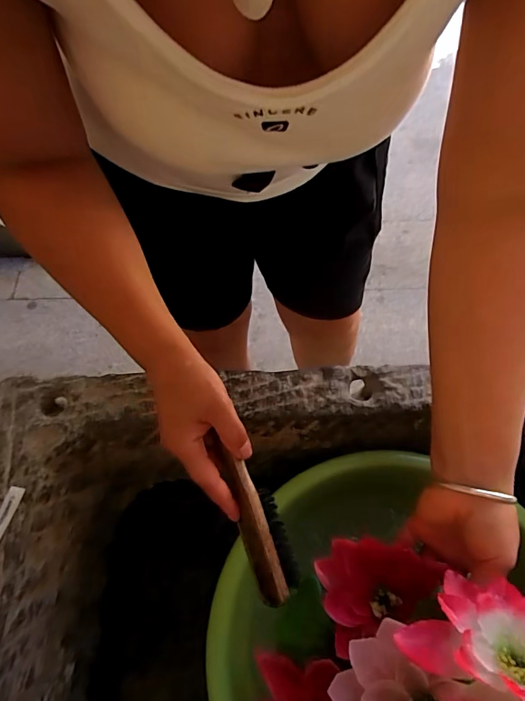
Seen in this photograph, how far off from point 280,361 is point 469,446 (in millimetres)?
931

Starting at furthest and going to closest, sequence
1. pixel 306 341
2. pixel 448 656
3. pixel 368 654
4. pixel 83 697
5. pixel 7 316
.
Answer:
pixel 7 316 → pixel 306 341 → pixel 83 697 → pixel 368 654 → pixel 448 656

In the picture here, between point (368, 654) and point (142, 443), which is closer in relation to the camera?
point (368, 654)

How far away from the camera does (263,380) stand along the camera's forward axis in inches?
19.44

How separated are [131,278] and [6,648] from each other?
0.344 metres

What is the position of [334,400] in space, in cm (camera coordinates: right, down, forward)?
(8.2, 5.8, 47.7)

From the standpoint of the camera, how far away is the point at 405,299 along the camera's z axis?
4.307 ft

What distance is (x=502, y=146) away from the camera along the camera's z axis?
0.283 metres

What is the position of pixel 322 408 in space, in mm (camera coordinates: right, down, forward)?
(68, 66, 473)

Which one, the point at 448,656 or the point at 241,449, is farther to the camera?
the point at 241,449

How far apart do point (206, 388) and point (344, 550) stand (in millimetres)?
199

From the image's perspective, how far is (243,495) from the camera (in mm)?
372

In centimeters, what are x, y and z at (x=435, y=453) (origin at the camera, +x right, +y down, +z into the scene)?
(14.6, 8.8, 35.5)

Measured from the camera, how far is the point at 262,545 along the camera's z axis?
358 millimetres

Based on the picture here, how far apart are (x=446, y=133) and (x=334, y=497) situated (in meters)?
0.395

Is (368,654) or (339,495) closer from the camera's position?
(368,654)

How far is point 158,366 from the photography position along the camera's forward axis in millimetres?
377

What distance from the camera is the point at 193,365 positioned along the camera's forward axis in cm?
37.1

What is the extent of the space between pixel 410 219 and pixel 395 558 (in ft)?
4.318

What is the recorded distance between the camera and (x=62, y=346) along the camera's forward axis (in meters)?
1.295

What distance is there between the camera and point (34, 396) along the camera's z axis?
0.506m

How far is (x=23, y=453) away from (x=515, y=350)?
1.569 feet

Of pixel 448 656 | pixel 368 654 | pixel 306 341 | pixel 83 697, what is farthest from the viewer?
pixel 306 341
